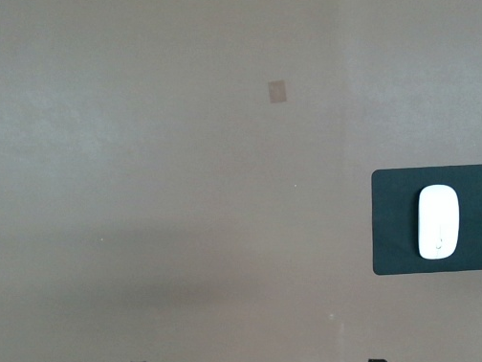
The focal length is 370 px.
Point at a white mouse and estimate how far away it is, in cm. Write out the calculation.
Location: (438, 201)
Edges: (438, 185), (438, 259)
Size in pixels = 259 - 185 = 74 px
True size ≈ 11.3 cm
Depth = focal length × true size / size in pixels = 370 × 11.3 / 74 = 56.5 cm
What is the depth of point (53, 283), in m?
0.585
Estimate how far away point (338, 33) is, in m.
0.510
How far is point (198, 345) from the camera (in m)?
0.603
